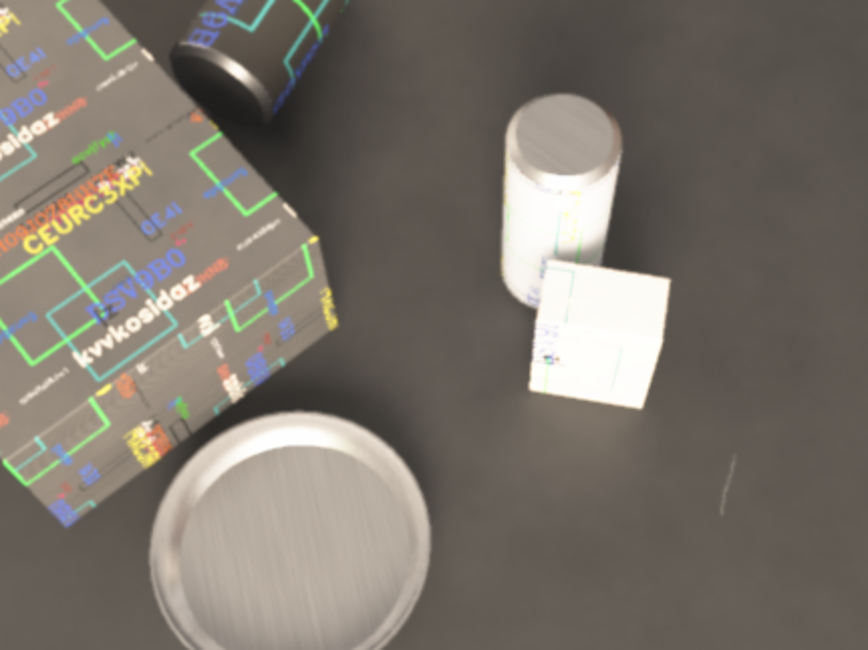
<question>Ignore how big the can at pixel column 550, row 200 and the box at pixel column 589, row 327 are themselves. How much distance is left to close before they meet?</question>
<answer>about 12 mm</answer>
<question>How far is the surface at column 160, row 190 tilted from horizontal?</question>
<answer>about 0°</answer>
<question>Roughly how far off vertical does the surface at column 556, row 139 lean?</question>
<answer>about 90°</answer>
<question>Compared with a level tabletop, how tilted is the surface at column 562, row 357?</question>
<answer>about 90°</answer>
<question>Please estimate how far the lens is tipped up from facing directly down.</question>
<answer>about 25°</answer>
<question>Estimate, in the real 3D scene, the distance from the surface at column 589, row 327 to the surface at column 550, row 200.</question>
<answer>about 62 mm</answer>
